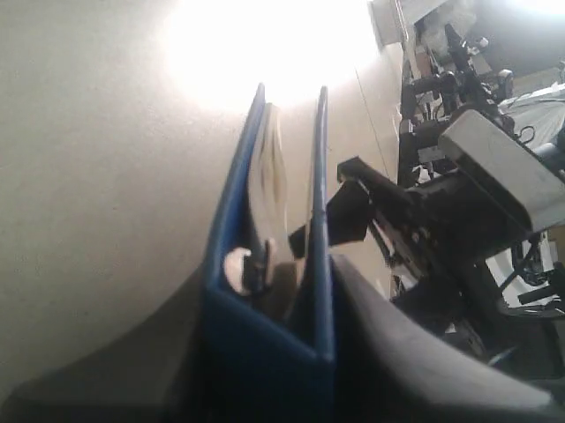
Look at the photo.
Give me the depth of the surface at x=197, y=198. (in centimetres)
Maybe 22 centimetres.
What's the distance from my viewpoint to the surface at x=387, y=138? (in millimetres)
The surface at x=387, y=138 sits about 951 millimetres away.
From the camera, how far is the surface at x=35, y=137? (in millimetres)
Maybe 150 millimetres.
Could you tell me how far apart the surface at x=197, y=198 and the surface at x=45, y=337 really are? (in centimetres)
~10 centimetres
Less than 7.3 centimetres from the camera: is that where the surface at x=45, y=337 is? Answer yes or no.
No
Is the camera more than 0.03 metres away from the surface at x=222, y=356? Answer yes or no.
Yes
